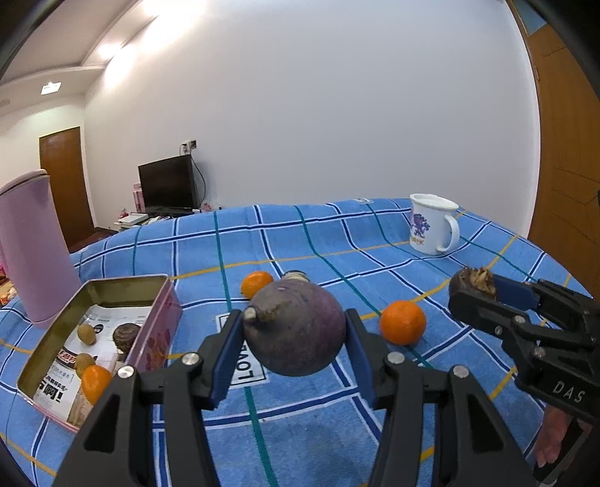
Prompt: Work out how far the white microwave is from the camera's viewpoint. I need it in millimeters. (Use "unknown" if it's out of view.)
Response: unknown

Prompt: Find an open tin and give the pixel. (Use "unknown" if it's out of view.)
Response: (158, 333)

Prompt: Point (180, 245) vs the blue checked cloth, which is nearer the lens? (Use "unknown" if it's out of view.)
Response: the blue checked cloth

